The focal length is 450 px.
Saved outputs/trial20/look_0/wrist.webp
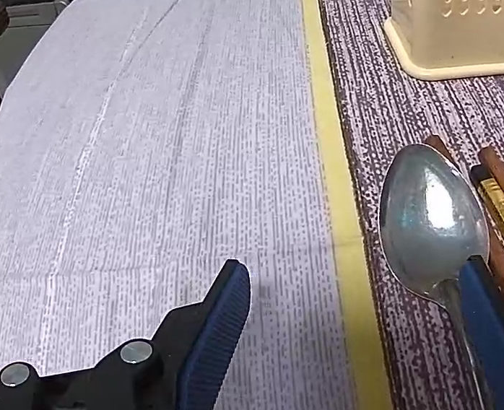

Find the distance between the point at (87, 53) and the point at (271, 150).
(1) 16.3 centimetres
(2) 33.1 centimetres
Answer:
(1)
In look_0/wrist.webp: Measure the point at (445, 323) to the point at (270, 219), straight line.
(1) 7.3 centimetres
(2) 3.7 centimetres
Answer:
(1)
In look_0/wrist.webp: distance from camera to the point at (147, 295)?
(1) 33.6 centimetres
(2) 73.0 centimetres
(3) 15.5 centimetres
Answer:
(3)
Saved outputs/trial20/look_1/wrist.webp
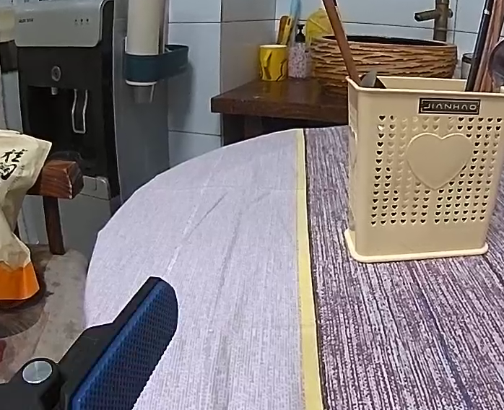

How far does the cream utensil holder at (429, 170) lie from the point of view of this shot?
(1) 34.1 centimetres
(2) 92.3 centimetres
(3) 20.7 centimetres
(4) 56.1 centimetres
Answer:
(1)
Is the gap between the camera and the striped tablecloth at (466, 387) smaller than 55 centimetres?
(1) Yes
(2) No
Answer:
(1)
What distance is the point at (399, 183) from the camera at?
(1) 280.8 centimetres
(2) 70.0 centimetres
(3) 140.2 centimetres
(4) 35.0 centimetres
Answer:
(4)
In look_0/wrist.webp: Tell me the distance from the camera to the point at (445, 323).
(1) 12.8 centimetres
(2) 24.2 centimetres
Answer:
(1)
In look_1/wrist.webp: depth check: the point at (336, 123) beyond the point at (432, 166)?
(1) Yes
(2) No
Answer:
(1)
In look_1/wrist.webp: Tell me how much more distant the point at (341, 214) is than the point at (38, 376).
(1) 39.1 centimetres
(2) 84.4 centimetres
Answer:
(1)
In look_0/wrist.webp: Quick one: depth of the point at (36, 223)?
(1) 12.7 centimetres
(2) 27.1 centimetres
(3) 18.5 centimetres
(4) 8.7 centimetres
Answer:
(3)
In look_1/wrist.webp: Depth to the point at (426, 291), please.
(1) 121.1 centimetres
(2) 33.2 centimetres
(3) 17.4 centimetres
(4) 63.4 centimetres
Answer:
(2)
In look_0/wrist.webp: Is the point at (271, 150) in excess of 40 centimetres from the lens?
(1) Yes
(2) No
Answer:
(2)
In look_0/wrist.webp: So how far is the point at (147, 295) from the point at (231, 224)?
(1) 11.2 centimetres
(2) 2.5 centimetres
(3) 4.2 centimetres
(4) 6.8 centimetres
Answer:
(3)
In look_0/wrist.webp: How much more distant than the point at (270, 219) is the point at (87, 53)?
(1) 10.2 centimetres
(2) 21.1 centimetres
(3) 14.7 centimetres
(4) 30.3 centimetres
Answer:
(1)
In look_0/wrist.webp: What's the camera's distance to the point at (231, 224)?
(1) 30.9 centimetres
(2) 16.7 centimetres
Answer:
(2)
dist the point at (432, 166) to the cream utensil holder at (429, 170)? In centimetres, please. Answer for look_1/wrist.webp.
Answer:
0.5 centimetres
